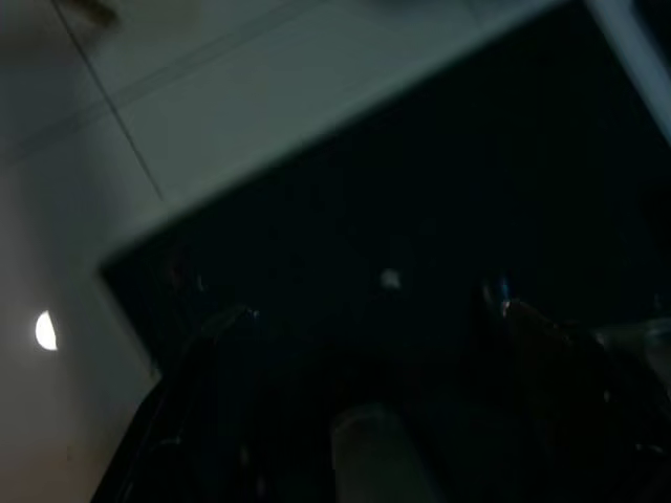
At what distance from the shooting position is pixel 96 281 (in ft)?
2.254

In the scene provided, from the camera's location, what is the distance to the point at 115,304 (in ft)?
2.242

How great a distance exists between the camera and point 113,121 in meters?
0.700

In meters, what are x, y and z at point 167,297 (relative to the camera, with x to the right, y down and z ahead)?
(-0.279, 0.075, 0.689)

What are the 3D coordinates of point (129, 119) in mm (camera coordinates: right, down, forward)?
(-346, -214, 700)

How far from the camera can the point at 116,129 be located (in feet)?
2.300

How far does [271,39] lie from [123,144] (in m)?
0.300

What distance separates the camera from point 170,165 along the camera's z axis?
0.703 metres

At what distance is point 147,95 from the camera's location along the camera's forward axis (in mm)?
700

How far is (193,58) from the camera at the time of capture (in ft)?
2.307

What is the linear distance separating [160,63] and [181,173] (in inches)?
7.27

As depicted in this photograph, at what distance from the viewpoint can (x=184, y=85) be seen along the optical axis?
0.704 meters

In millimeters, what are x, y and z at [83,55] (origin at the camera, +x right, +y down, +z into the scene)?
(-418, -318, 693)

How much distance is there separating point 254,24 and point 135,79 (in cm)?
21.5

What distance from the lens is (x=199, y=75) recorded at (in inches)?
27.78
